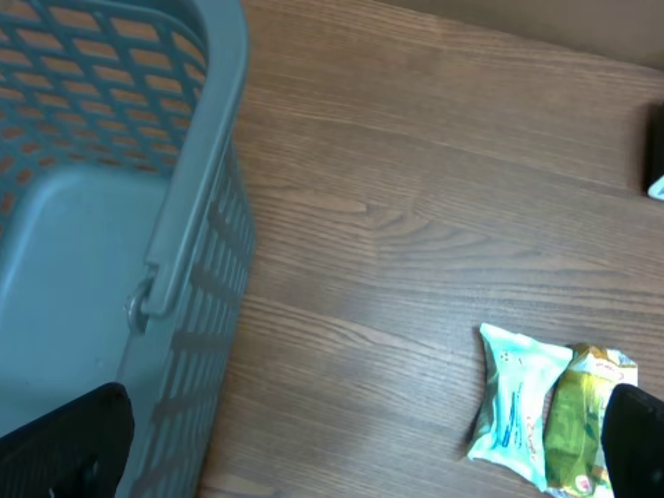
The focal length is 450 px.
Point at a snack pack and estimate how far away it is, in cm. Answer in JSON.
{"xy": [529, 361], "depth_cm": 41.5}
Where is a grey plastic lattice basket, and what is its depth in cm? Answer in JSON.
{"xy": [86, 223], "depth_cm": 45.6}
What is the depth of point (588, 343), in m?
0.442
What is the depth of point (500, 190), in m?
0.484
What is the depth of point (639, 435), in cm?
7.7
